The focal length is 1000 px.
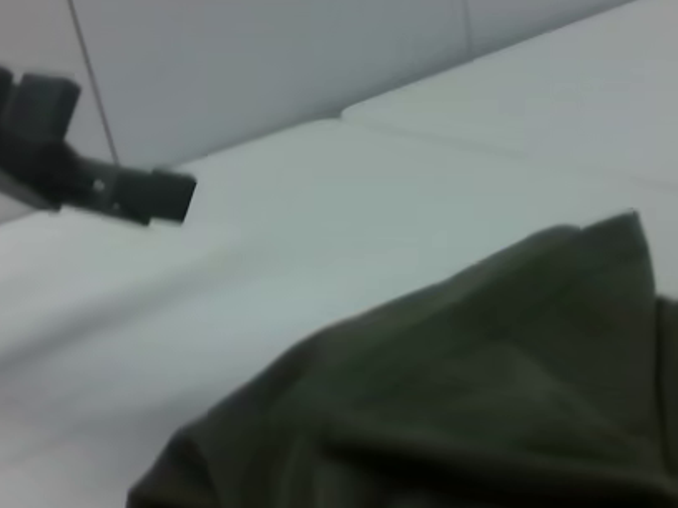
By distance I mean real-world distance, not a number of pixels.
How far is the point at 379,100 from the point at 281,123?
0.10 metres

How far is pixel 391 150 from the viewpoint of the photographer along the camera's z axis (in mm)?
818

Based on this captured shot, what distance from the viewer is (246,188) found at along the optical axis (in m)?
0.80

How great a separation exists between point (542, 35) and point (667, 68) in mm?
251

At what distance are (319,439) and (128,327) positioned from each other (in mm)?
274

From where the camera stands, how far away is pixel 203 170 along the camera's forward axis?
34.61 inches

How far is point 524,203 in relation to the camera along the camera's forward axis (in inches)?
25.56

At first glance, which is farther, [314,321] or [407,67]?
[407,67]

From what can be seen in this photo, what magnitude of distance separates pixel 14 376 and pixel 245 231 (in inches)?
8.03

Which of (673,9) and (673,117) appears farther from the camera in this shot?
(673,9)

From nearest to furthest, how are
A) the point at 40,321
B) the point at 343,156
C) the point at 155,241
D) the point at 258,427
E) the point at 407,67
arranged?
1. the point at 258,427
2. the point at 40,321
3. the point at 155,241
4. the point at 343,156
5. the point at 407,67

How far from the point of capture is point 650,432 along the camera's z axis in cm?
36.3

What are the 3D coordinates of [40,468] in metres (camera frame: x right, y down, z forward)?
(-0.137, 0.099, 0.465)

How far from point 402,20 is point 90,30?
12.76 inches

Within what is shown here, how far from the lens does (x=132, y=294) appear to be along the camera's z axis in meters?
0.64

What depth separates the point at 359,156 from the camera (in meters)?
0.82

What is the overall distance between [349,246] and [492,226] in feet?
0.30

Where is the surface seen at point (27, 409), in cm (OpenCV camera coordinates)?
(-16.1, 8.0, 52.2)

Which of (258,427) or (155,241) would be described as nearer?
(258,427)

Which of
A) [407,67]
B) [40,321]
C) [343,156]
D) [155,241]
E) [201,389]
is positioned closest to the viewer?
[201,389]

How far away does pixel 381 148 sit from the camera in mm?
829

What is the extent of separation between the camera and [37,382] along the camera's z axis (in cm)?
54.9

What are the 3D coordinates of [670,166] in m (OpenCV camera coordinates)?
(0.212, -0.056, 0.650)
